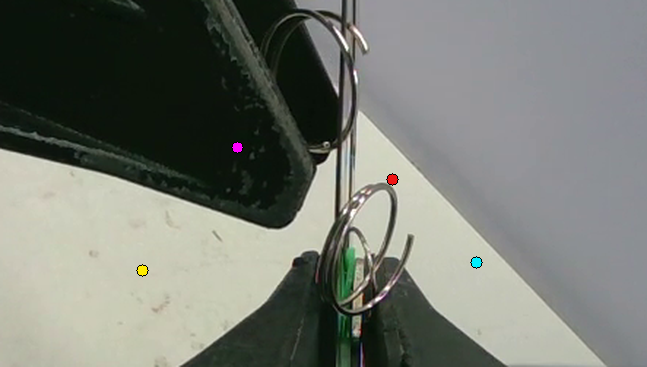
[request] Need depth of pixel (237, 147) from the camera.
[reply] 97 millimeters.
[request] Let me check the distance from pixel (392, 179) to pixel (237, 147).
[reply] 682 millimeters.
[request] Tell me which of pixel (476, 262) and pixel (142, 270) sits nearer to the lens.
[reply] Pixel (142, 270).
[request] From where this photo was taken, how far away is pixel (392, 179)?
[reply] 772 millimeters.
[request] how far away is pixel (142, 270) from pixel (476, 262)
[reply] 415 millimeters.
